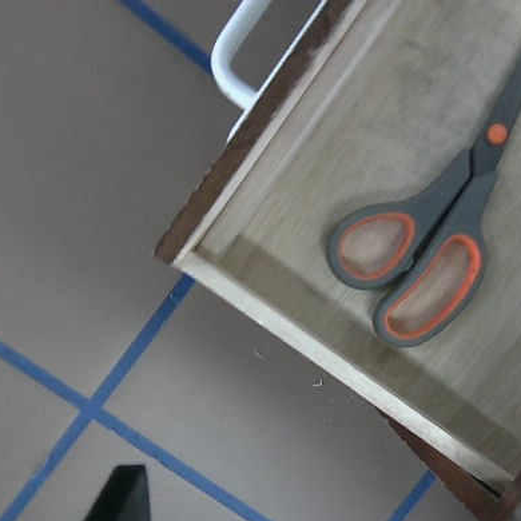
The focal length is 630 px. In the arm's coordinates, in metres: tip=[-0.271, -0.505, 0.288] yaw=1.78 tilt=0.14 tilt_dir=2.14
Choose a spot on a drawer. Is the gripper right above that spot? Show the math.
Drawer: at (385, 87)
Spot straight below the gripper: (263, 311)
Error right in the picture ≈ 0.059 m
Error up in the picture ≈ 0.130 m
Picture right, in the arm's axes = (cos(yaw), sin(yaw)) = (cos(1.78), sin(1.78)) = (-0.208, 0.978)
Picture up, in the arm's axes = (-sin(yaw), cos(yaw)) = (-0.978, -0.208)
Move = error right × picture right + error up × picture up = 0.059 × (-0.208, 0.978) + 0.130 × (-0.978, -0.208) = (-0.139, 0.031) m
Target = tip + move = (-0.271, -0.505) + (-0.139, 0.031) = (-0.410, -0.474) m
Length of the move = √((-0.139)² + 0.031²) = 0.142 m
Lined up (within 0.02 m)? 0.142 ≥ 0.02, so no
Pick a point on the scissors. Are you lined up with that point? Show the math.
Scissors: at (424, 237)
Spot straight below the gripper: (263, 311)
Error right in the picture ≈ 0.076 m
Error up in the picture ≈ 0.053 m
Picture right, in the arm's axes = (cos(yaw), sin(yaw)) = (cos(1.78), sin(1.78)) = (-0.208, 0.978)
Picture up, in the arm's axes = (-sin(yaw), cos(yaw)) = (-0.978, -0.208)
Move = error right × picture right + error up × picture up = 0.076 × (-0.208, 0.978) + 0.053 × (-0.978, -0.208) = (-0.068, 0.063) m
Target = tip + move = (-0.271, -0.505) + (-0.068, 0.063) = (-0.339, -0.442) m
Length of the move = √((-0.068)² + 0.063²) = 0.093 m
Lined up (within 0.02 m)? 0.093 ≥ 0.02, so no
